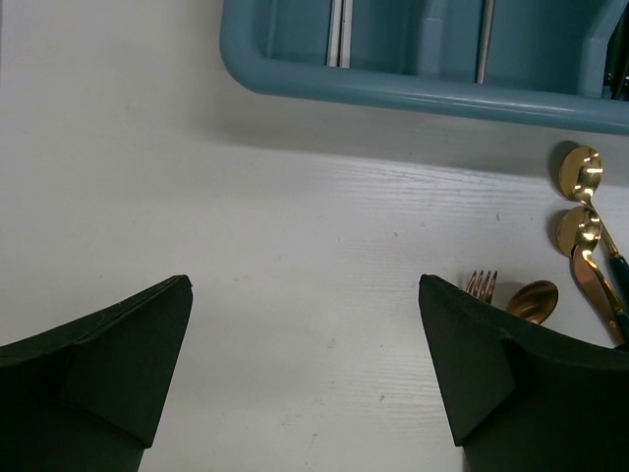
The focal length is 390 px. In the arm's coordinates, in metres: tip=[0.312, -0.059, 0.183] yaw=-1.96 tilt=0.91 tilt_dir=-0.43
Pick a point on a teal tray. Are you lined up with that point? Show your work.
Teal tray: pixel (414, 46)
Going straight down, the gripper lands at: (300, 264)
Gap right in the picture ≈ 0.083 m
Gap up in the picture ≈ 0.156 m
Picture right, in the arm's axes = (cos(yaw), sin(yaw)) = (cos(-1.96), sin(-1.96)) = (-0.379, -0.925)
Picture up, in the arm's axes = (-sin(yaw), cos(yaw)) = (0.925, -0.379)
Move = gap right · picture right + gap up · picture up = 0.083 · (-0.379, -0.925) + 0.156 · (0.925, -0.379) = (0.113, -0.136) m
Goal = tip + move = (0.312, -0.059) + (0.113, -0.136) = (0.425, -0.195) m
Distance to move = √(0.113² + (-0.136)²) = 0.177 m
Lined up (within 0.02 m)? 0.177 ≥ 0.02, so no
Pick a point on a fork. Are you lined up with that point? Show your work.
Fork: pixel (482, 284)
Going straight down, the gripper lands at: (300, 264)
Gap right in the picture ≈ 0.155 m
Gap up in the picture ≈ -0.020 m
Picture right, in the arm's axes = (cos(yaw), sin(yaw)) = (cos(-1.96), sin(-1.96)) = (-0.379, -0.925)
Picture up, in the arm's axes = (-sin(yaw), cos(yaw)) = (0.925, -0.379)
Move = gap right · picture right + gap up · picture up = 0.155 · (-0.379, -0.925) + (-0.020) · (0.925, -0.379) = (-0.077, -0.136) m
Goal = tip + move = (0.312, -0.059) + (-0.077, -0.136) = (0.235, -0.195) m
Distance to move = √((-0.077)² + (-0.136)²) = 0.156 m
Lined up (within 0.02 m)? 0.156 ≥ 0.02, so no
